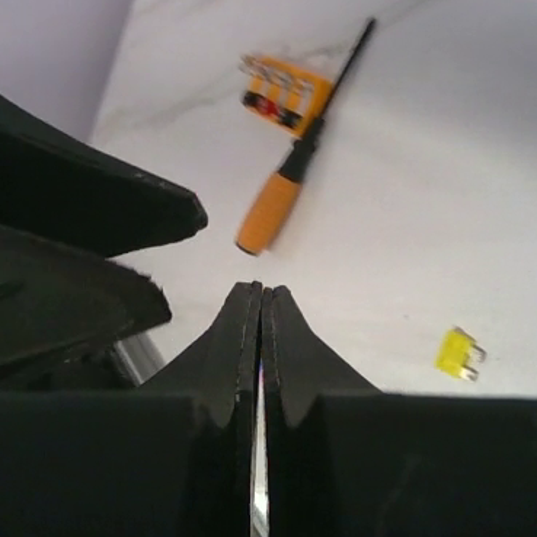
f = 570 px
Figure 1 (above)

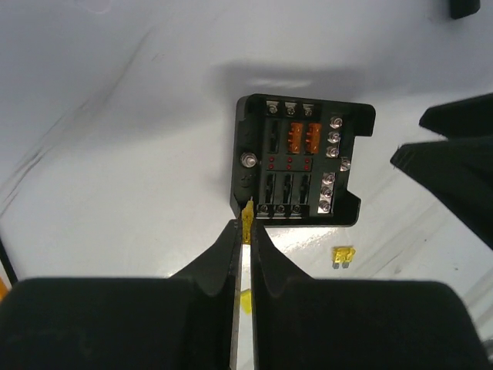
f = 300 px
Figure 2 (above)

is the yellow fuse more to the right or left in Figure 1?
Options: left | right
right
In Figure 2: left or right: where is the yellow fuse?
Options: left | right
right
